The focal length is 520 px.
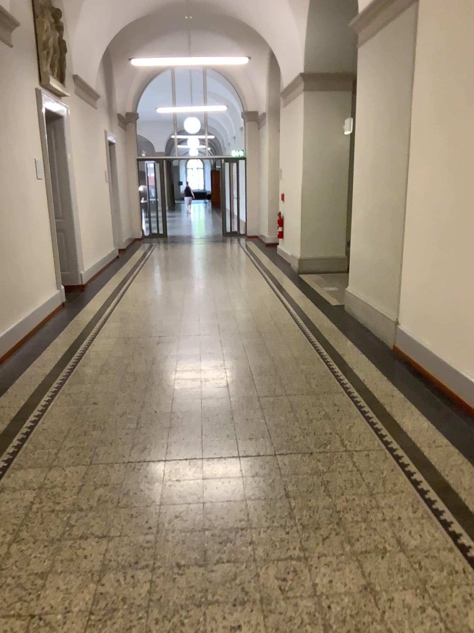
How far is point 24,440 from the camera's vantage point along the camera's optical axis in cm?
306

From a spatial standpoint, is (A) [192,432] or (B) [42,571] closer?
(B) [42,571]

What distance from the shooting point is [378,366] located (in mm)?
4168

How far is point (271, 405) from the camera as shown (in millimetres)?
3523

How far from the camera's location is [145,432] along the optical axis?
3.14m

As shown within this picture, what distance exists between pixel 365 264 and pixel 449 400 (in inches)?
69.7

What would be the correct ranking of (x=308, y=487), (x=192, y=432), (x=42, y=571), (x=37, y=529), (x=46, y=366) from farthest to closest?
(x=46, y=366) > (x=192, y=432) > (x=308, y=487) > (x=37, y=529) > (x=42, y=571)

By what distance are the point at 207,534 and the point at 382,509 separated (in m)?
0.81

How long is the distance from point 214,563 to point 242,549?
137 mm

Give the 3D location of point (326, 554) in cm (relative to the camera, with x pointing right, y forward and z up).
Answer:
(35, 210, -96)

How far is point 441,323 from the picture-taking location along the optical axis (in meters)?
3.79

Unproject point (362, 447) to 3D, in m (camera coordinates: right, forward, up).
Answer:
(0.71, 2.94, -0.75)

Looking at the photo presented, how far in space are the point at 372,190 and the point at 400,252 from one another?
0.64 meters

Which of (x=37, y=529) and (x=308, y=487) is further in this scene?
(x=308, y=487)

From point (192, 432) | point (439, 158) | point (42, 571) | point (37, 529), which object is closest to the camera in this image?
point (42, 571)

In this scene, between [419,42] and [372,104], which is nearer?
[419,42]

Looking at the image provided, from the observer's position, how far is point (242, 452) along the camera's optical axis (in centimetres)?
291

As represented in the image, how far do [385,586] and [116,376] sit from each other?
8.77 feet

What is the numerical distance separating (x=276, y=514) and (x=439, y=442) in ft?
3.90

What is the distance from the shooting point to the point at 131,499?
2.47 m

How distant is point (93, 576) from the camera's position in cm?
200

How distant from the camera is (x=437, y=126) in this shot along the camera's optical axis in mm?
3646

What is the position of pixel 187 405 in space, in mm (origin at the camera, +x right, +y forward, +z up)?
(-341, 3535, -615)
